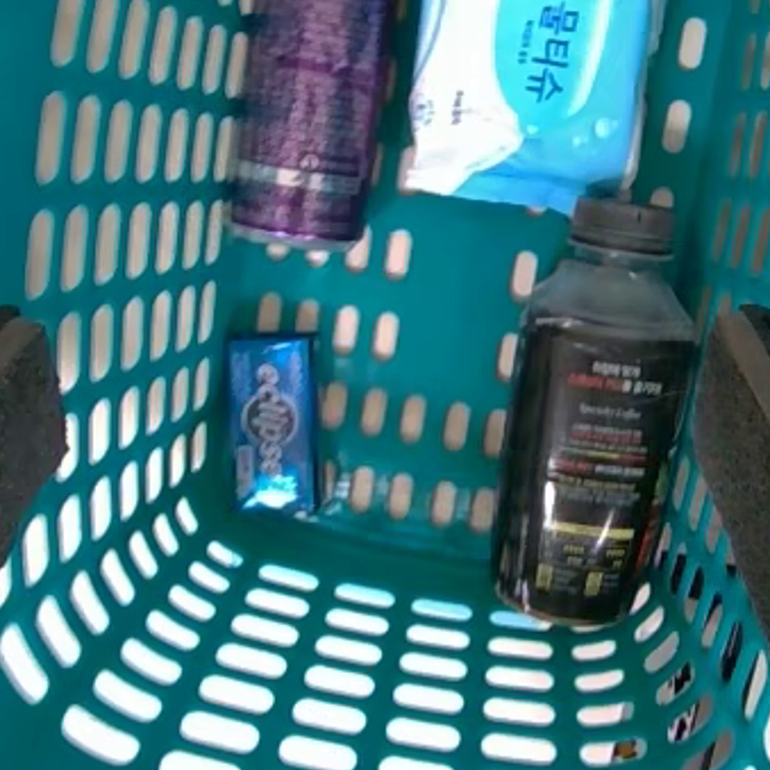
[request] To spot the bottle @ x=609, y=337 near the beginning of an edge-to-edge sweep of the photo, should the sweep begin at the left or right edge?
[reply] right
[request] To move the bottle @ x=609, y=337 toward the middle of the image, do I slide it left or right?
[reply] left
